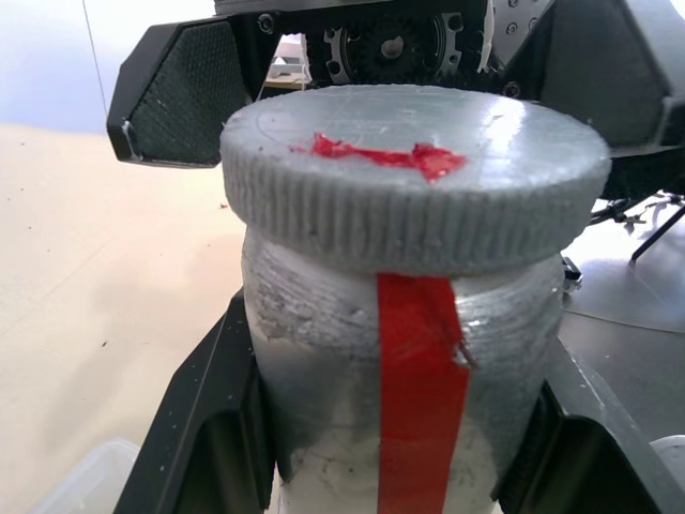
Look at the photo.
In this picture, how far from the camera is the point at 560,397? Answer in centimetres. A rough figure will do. 6 centimetres
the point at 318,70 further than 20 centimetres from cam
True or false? false
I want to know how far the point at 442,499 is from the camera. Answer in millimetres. 63 millimetres
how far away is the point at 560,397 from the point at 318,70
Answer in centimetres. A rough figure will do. 11 centimetres
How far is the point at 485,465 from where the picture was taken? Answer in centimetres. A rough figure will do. 6 centimetres
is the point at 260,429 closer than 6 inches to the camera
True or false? true
